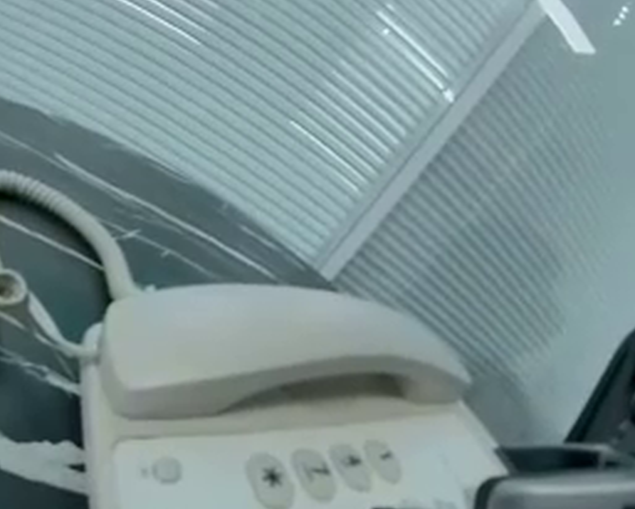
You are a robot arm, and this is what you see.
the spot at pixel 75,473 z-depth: 9.3 cm
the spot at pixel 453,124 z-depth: 73.6 cm
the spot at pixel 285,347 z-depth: 10.9 cm
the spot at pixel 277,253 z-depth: 59.3 cm
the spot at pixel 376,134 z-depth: 71.7 cm
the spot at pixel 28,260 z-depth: 17.0 cm
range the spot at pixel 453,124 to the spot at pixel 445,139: 3.2 cm
